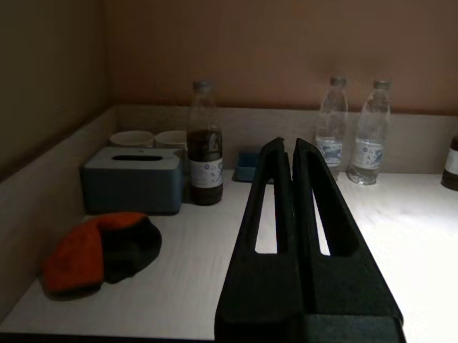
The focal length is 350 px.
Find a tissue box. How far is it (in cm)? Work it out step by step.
Position in the image: (133, 177)
Edge pixels: (82, 180), (183, 180)
Size in the image = 183 - 82 = 101 px
Actual size ≈ 16.5 cm
Distance from the camera = focal length × actual size / size in the image = 350 × 16.5 / 101 = 57.2 cm
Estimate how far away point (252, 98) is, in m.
0.767
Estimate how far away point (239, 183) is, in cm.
74.5
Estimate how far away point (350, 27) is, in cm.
72.3
